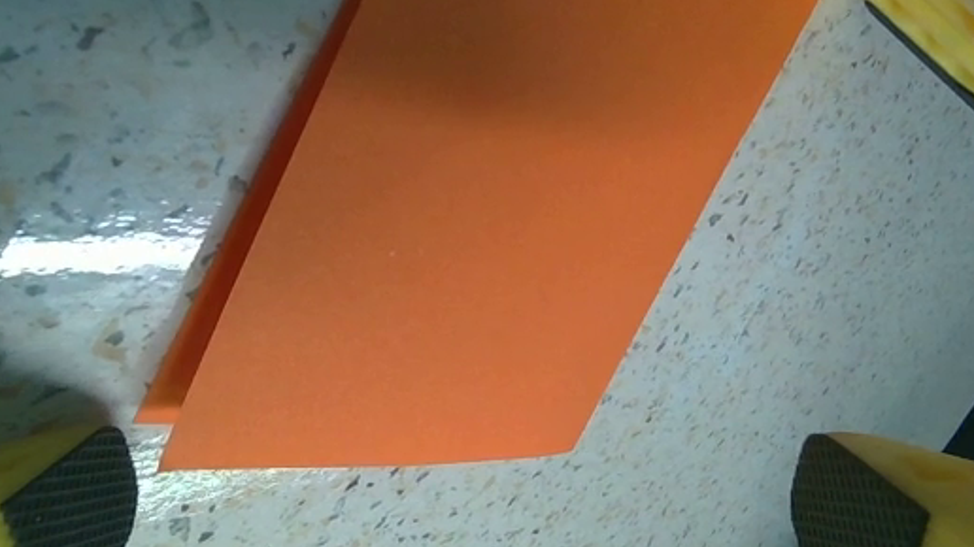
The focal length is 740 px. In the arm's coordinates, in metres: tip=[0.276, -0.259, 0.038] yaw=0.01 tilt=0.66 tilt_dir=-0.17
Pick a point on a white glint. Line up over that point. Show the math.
White glint: pixel (57, 255)
Spot straight below the gripper: (352, 342)
Offset right in the image: about -0.033 m
Offset up in the image: about 0.032 m
Image right, in the arm's axes = (cos(yaw), sin(yaw)) = (cos(0.01), sin(0.01)) = (1.000, 0.010)
Image up, in the arm's axes = (-sin(yaw), cos(yaw)) = (-0.010, 1.000)
Move = offset right * image right + offset up * image up = -0.033 * (1.000, 0.010) + 0.032 * (-0.010, 1.000) = (-0.033, 0.032) m
Goal = tip + move = (0.276, -0.259) + (-0.033, 0.032) = (0.243, -0.227) m
Length of the move = sqrt((-0.033)^2 + 0.032^2) = 0.046 m
Lined up before the move (within 0.02 m)? 0.046 >= 0.02, so no
